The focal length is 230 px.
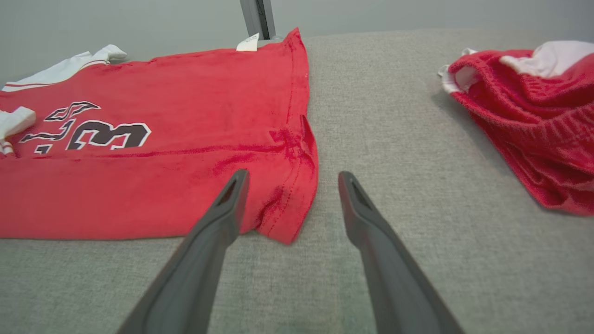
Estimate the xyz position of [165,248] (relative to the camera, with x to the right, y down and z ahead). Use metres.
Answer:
(-0.076, 0.049, 0.131)

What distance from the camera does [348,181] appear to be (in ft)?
0.33

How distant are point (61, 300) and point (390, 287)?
0.17 meters

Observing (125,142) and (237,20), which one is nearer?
(125,142)

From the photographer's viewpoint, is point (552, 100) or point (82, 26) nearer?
point (552, 100)

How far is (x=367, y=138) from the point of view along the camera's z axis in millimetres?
167

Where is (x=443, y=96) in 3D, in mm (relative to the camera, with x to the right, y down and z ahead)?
(124, -57, 191)

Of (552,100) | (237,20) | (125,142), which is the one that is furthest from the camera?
(237,20)

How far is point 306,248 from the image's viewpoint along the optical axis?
124 mm

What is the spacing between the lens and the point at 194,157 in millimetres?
170

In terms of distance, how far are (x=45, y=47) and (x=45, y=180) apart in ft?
2.61

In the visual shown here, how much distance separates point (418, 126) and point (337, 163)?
71 mm

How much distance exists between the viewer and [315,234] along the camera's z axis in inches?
5.04

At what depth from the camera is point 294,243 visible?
126mm

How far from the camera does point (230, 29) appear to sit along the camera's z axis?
0.58 meters

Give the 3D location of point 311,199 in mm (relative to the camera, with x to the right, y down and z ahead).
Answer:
(9, 21, 136)

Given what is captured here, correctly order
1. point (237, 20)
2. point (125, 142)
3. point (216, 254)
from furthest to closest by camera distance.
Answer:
point (237, 20) > point (125, 142) > point (216, 254)

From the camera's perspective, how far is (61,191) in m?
0.16

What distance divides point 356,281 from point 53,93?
0.39 meters

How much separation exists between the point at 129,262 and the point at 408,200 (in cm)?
16.7

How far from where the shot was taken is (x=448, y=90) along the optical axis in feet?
0.56

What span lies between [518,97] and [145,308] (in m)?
0.23
